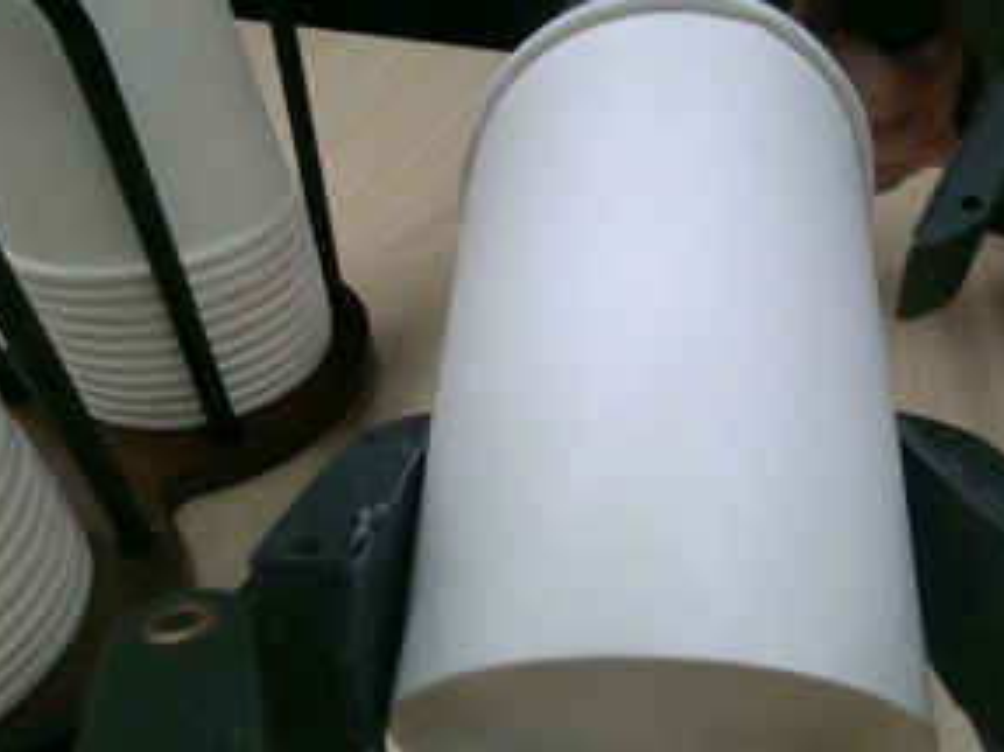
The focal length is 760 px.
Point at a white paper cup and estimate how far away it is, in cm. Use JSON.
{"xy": [662, 659], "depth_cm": 5.7}
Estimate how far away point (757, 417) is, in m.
0.068
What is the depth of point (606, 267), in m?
0.075
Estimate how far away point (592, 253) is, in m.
0.077
